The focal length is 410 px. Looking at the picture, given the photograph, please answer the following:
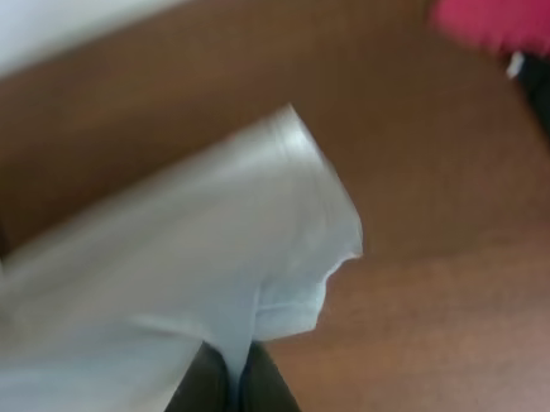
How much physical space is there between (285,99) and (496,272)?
0.28 metres

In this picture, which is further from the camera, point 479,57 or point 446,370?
point 479,57

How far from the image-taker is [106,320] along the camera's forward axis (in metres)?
0.45

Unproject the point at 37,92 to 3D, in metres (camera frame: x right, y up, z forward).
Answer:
(-0.340, 0.162, 0.552)

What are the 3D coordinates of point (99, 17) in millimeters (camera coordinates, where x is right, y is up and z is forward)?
(-248, 268, 554)

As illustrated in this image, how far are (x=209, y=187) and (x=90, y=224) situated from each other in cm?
16.0

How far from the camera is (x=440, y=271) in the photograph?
410 mm

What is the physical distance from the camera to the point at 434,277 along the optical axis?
1.343 feet

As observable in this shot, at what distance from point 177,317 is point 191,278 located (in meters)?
0.04

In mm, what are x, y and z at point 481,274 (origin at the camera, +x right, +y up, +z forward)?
(191, -64, 403)

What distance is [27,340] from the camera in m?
0.46

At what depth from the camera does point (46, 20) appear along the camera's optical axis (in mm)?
534

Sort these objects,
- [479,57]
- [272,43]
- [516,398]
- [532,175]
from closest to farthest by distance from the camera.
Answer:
1. [516,398]
2. [532,175]
3. [479,57]
4. [272,43]

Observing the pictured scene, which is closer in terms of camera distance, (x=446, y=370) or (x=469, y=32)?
(x=446, y=370)

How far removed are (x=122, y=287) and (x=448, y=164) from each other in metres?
0.38

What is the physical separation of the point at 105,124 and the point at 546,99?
492mm

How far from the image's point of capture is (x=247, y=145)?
0.48 m

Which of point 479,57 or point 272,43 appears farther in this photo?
point 272,43

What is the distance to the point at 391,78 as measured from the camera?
1.511 feet

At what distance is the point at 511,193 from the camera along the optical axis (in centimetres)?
41.4

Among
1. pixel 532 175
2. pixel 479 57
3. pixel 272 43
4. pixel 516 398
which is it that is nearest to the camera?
pixel 516 398

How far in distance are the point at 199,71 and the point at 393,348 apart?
384mm

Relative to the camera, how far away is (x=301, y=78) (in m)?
0.48
